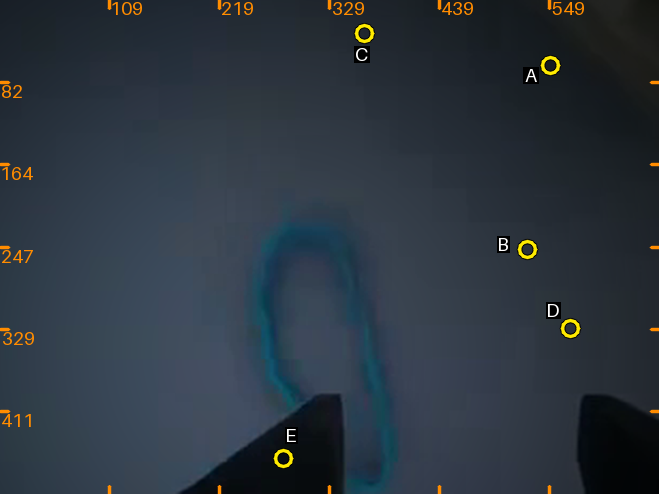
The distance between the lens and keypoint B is nineteen centimetres.
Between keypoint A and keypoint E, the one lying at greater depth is keypoint A.
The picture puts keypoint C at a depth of nineteen centimetres.
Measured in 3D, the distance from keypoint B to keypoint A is five centimetres.
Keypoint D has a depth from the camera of nineteen centimetres.
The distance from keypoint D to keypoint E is thirteen centimetres.
